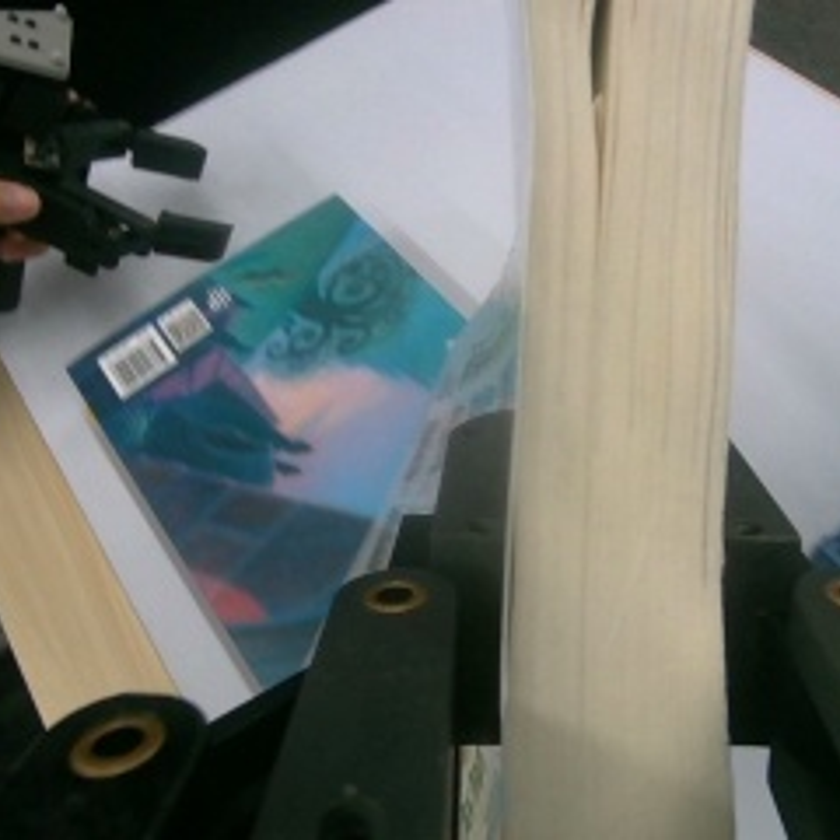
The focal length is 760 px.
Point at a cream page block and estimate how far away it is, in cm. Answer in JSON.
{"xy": [628, 351], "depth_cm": 7.7}
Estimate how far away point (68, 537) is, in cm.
40.6
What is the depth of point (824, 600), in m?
0.073
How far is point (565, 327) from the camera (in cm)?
7.7
